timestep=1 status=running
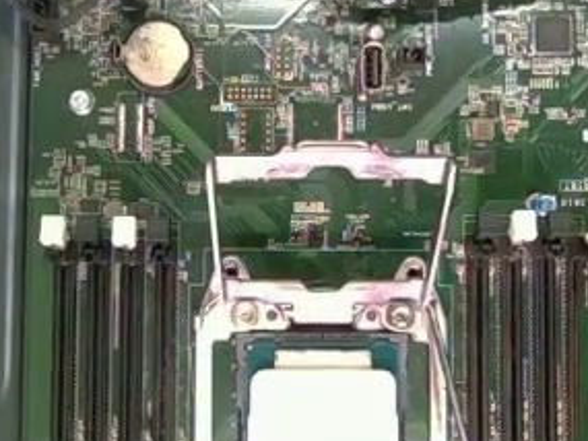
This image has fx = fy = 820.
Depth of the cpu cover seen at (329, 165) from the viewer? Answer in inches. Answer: 9.7
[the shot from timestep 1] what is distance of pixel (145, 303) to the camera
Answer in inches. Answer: 9.8
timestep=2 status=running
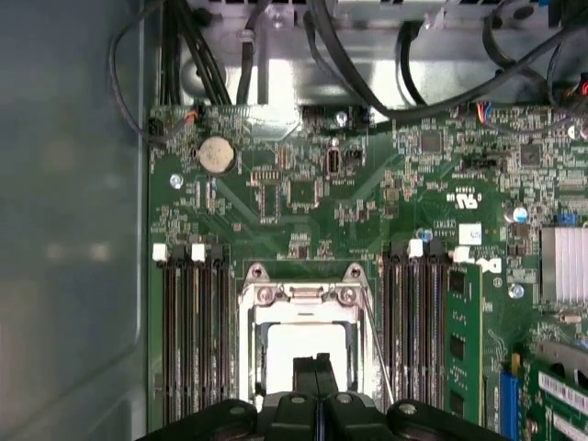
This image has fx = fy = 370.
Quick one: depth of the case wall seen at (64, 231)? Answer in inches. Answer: 5.4
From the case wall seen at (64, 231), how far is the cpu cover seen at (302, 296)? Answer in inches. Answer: 4.7
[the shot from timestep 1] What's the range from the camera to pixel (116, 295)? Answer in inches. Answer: 9.7
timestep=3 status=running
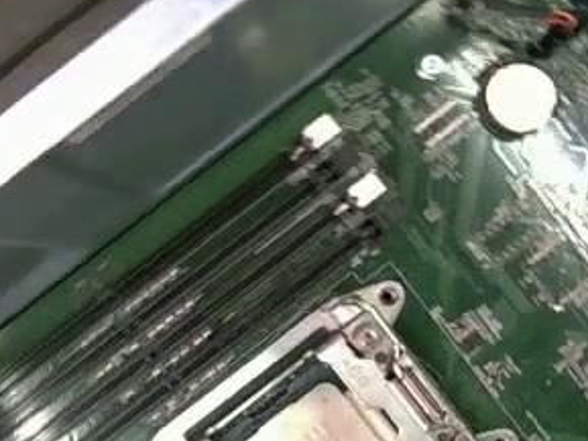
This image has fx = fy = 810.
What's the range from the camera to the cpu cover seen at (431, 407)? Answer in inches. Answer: 9.2
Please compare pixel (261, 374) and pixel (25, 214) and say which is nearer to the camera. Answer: pixel (25, 214)
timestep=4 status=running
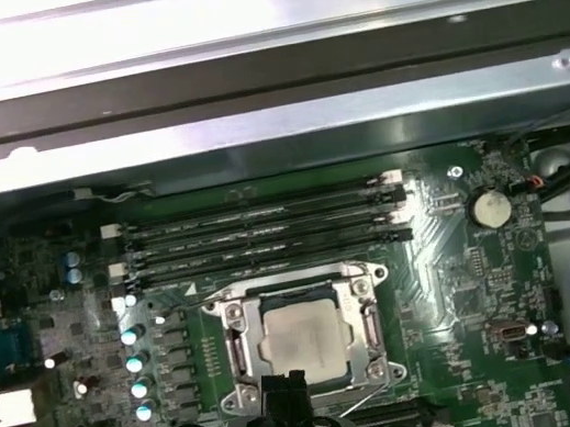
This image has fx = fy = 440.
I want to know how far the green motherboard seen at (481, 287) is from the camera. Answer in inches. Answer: 9.6
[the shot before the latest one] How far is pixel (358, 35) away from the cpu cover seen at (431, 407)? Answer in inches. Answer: 4.3
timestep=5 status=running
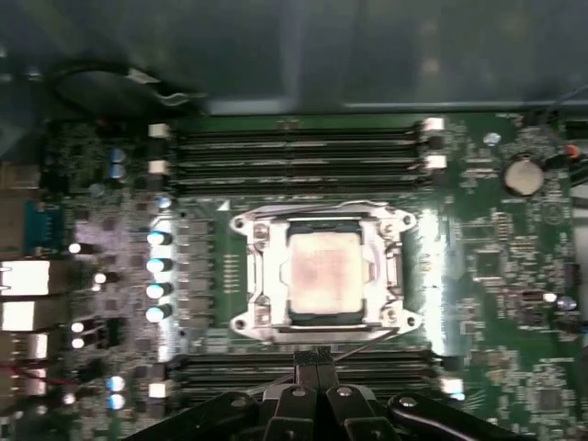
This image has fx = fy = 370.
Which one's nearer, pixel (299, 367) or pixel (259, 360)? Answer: pixel (299, 367)
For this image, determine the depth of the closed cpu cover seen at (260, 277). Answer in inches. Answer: 7.8
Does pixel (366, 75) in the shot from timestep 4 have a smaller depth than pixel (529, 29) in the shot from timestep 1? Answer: yes
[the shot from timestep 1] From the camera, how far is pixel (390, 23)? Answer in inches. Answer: 9.9
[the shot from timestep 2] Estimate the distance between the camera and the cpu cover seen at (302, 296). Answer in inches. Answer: 7.9
